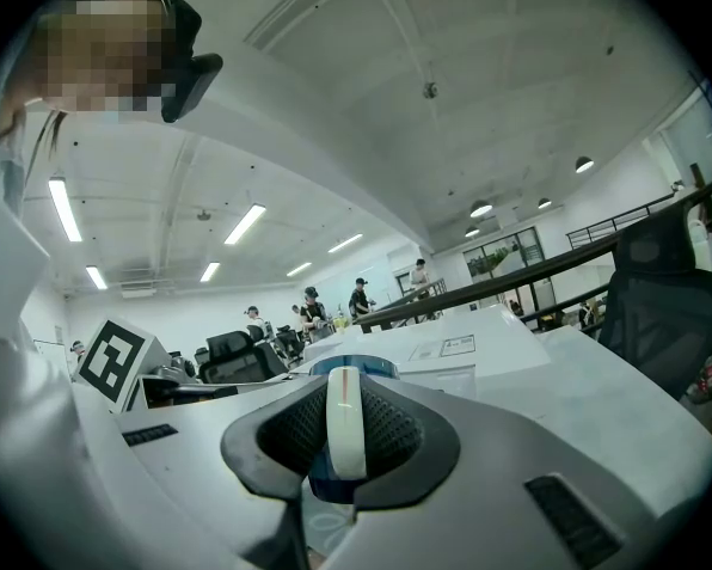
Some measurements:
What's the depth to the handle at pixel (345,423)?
around 7.8cm
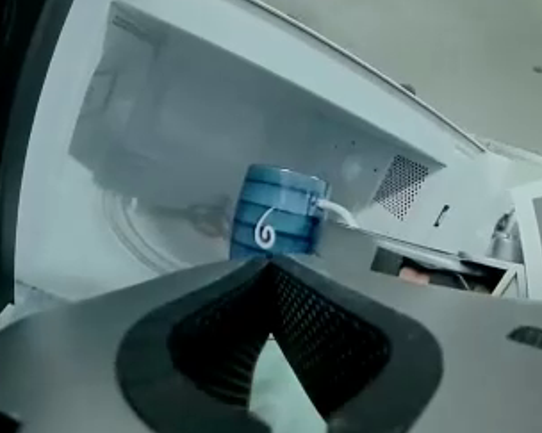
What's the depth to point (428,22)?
around 314.6cm
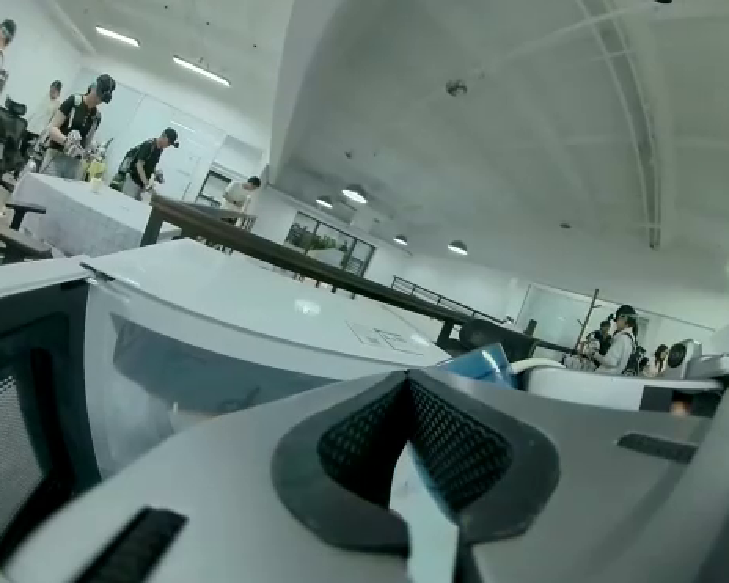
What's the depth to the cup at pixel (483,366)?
around 11.2cm
